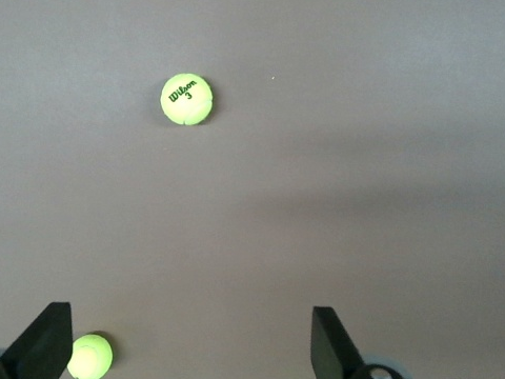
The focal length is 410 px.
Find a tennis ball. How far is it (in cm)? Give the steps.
Position in the image: (187, 94)
Edges: (161, 99), (211, 99)
Span in pixels = 211 - 161 = 50 px
Actual span: about 6.6 cm
Depth = focal length * actual span / span in pixels = 410 * 6.6 / 50 = 54.1 cm
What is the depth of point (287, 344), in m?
0.644
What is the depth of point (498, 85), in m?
0.565
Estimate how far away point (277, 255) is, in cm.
61.8
